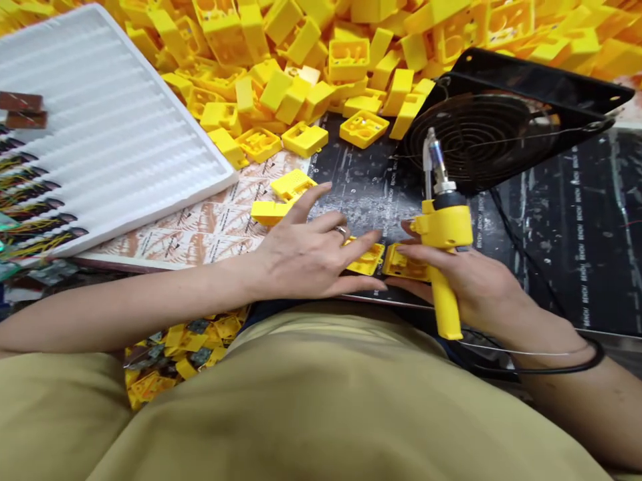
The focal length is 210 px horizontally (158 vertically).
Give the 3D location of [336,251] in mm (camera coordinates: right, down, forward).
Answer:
(12, 12, 170)

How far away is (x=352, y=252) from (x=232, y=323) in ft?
1.326

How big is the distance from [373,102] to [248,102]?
15.5cm

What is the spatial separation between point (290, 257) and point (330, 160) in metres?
0.195

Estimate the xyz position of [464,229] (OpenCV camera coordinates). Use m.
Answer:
(0.098, -0.010, 0.153)

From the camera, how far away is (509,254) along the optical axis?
0.247m

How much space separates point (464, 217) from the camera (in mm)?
153

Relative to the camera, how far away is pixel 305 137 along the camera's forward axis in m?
0.262

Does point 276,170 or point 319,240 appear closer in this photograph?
point 319,240

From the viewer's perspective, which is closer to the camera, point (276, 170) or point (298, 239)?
point (298, 239)

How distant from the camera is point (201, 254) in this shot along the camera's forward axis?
24.4 cm

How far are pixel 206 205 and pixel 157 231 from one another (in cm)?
7.4

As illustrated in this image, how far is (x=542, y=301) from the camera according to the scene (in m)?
0.240

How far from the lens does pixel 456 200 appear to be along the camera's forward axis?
0.507ft

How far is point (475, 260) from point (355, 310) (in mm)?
210

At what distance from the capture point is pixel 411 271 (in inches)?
9.22

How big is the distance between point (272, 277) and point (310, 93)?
27.3 centimetres

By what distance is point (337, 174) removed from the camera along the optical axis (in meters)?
0.271

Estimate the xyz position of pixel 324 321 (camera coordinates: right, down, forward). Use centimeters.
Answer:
(0.4, 14.8, 29.5)

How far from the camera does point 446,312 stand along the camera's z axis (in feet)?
0.606

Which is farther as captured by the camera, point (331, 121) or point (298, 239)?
point (331, 121)
